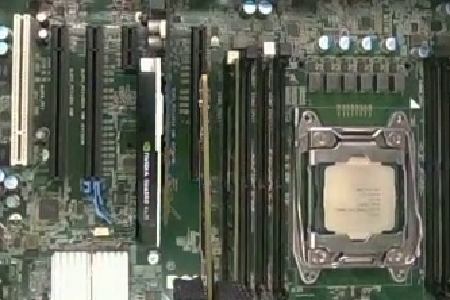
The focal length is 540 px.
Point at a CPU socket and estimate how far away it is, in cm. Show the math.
Pixel: (356, 210)
Endpoints: (355, 128), (357, 268)
Size in pixels = √((357 − 355)² + (268 − 128)²) = 140 px
True size ≈ 8.3 cm
Depth = focal length × true size ÷ size in pixels = 540 × 8.3 ÷ 140 = 32.0 cm
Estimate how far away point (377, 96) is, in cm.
32.5
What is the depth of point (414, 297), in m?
0.321
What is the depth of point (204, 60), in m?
0.313
